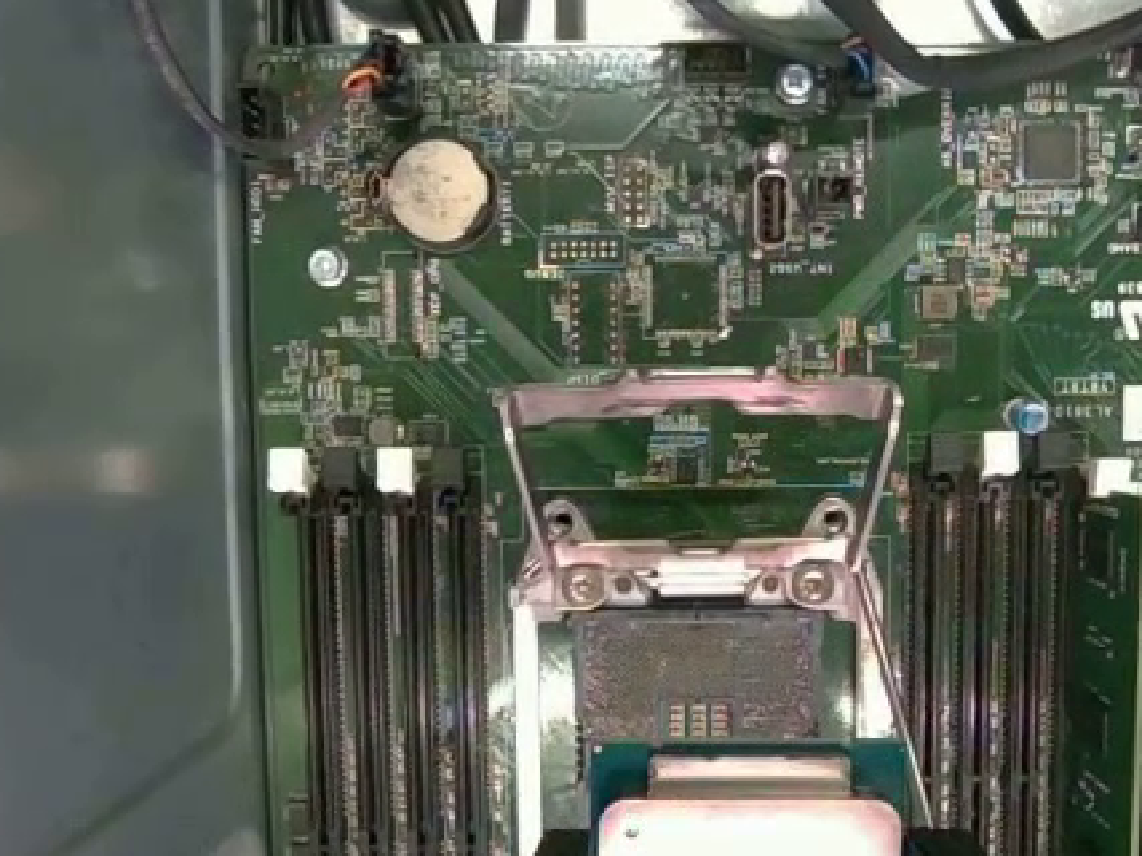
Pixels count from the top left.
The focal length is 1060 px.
Operator: To bring the round coin battery to the green motherboard located at (637, 266), is the motion to the right or to the left in the image?
Robot: right
Operator: Tell me whether the round coin battery needs to go down or up in the image to reach the open socket.
Robot: down
Operator: which way does the open socket need to move to get to the round coin battery? left or right?
Robot: left
